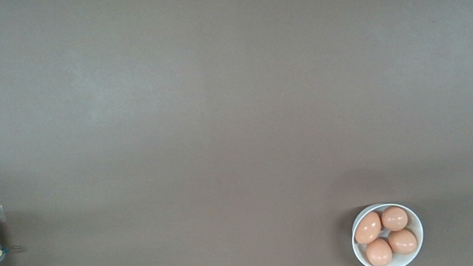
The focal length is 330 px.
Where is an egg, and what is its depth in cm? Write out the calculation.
Pixel: (368, 229)
Edges: (361, 243), (376, 212)
Span in the image = sqrt((376 - 361)**2 + (243 - 212)**2) = 34 px
Actual span ~ 5.7 cm
Distance from the camera = focal length * actual span / span in the image = 330 * 5.7 / 34 = 55.3 cm
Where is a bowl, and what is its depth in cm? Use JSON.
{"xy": [400, 261], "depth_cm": 55.7}
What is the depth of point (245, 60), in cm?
52.6
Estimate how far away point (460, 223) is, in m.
0.588
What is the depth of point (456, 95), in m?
0.545
